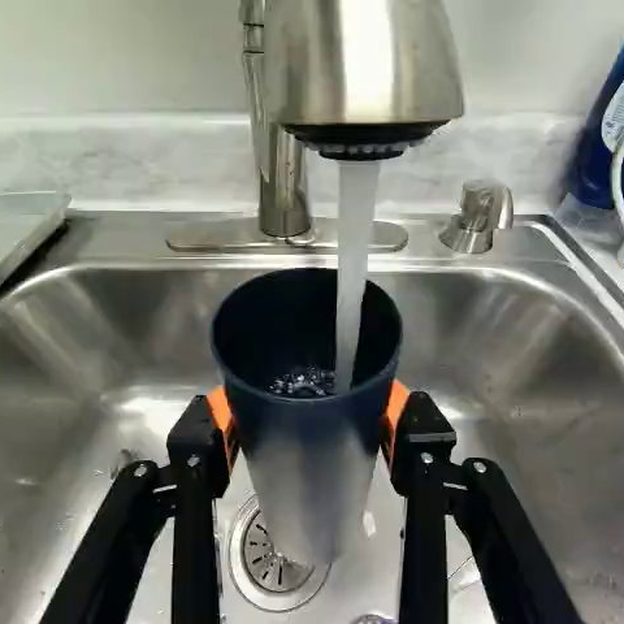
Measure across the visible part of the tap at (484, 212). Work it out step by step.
Real size: about 7.1 cm
Endpoints: (465, 252), (499, 182)
Size in pixels = sqrt((499 - 465)^2 + (252 - 182)^2) = 78 px
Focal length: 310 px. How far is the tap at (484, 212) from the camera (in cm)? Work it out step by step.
Distance from the camera = focal length * real size / size in pixels = 310 * 7.1 / 78 = 28.2 cm
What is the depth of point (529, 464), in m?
0.308
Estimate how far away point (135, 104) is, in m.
0.342
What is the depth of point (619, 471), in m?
0.223
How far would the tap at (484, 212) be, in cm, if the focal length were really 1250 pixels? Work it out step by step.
Distance from the camera = focal length * real size / size in pixels = 1250 * 7.1 / 78 = 113.8 cm
